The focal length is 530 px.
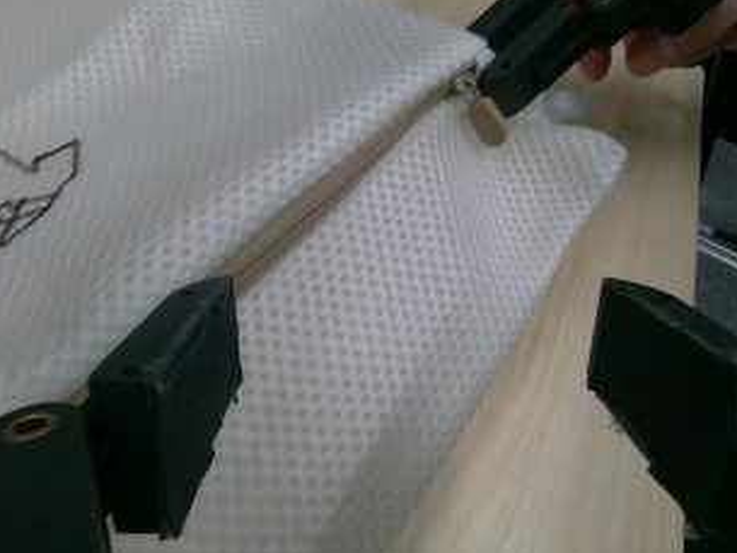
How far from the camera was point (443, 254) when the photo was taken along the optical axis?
160 mm

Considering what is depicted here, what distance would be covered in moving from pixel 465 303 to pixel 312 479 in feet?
0.22

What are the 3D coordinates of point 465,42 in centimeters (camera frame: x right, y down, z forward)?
(3.2, -7.7, 17.2)

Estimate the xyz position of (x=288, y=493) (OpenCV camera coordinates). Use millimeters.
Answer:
(-18, 48, 116)

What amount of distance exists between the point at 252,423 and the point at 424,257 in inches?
2.80

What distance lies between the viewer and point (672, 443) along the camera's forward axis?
7.7 centimetres

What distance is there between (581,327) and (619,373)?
0.384 ft

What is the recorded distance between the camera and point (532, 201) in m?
0.18

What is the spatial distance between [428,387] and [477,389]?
0.02 meters

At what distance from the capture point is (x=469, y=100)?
178 mm

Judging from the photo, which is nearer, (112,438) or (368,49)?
(112,438)

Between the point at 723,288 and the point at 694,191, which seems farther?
the point at 723,288

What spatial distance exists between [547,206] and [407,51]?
0.07 meters

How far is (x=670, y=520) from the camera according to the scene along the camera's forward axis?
16.4 cm

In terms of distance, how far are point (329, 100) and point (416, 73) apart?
28 mm

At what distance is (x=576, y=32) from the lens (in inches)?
6.93

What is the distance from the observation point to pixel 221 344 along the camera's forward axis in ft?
0.29

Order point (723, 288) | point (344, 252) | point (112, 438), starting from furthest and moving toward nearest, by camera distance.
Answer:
1. point (723, 288)
2. point (344, 252)
3. point (112, 438)

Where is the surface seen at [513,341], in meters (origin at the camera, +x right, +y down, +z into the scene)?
(0.045, 0.020, 0.164)

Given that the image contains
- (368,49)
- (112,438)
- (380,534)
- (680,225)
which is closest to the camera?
(112,438)

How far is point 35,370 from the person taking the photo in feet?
0.31

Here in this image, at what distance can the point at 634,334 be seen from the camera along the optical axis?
0.09 meters

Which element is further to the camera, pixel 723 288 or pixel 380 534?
pixel 723 288
